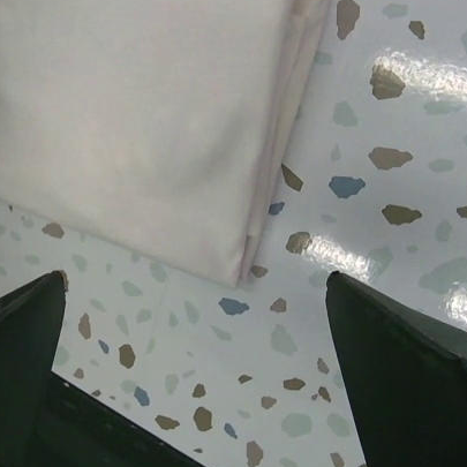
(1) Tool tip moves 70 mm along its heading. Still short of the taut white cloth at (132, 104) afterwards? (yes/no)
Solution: Yes
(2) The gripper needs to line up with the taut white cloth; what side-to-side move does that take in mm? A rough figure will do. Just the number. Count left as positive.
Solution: +37
